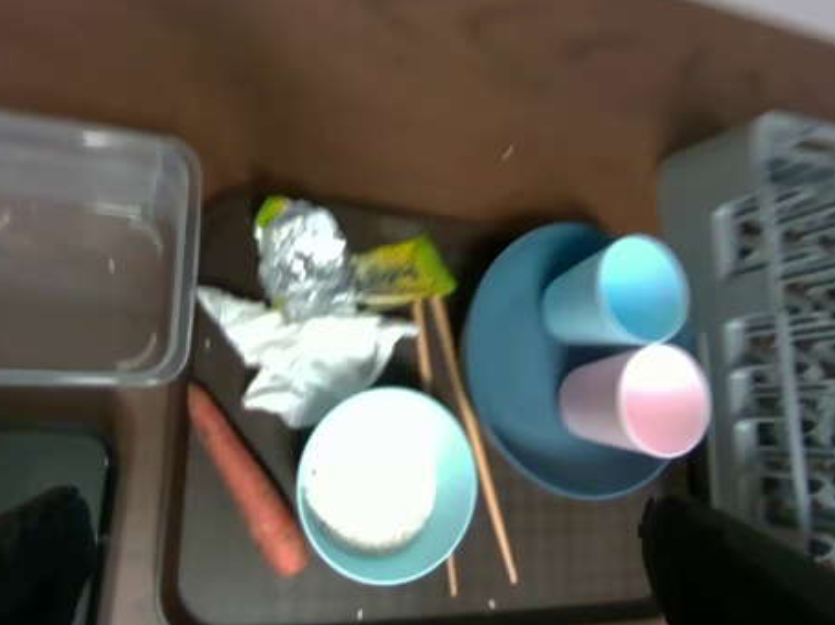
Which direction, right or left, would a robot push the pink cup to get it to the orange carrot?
left
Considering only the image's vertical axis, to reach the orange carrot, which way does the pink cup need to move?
down
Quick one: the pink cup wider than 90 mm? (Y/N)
N
